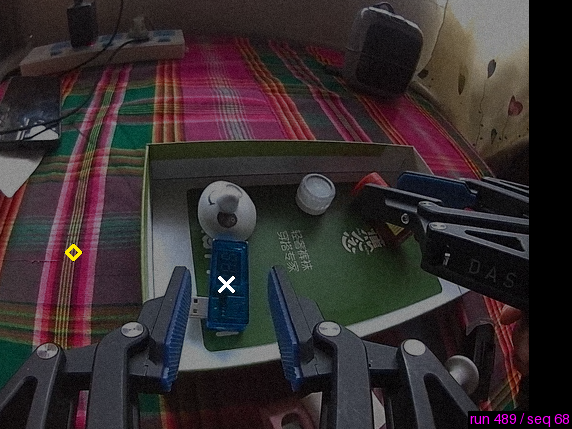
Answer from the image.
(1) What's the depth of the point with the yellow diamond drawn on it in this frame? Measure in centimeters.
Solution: The depth of the point with the yellow diamond drawn on it is 15.6 centimeters.
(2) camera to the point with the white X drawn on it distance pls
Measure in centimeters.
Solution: Looking through the camera, the point with the white X drawn on it is about 15.2 centimeters away.
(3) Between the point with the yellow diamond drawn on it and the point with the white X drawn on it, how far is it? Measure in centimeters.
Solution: The point with the white X drawn on it and the point with the yellow diamond drawn on it sit about 10.4 centimeters from each other.
